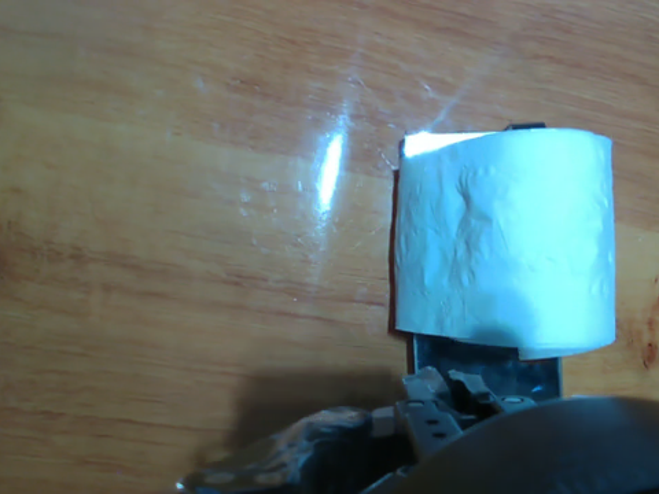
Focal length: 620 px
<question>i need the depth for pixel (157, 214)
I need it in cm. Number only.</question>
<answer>41</answer>
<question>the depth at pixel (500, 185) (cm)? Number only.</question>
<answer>31</answer>
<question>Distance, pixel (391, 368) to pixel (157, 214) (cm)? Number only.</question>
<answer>18</answer>
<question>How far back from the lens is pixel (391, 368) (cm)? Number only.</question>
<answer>41</answer>
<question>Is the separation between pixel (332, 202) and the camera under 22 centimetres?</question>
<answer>No</answer>
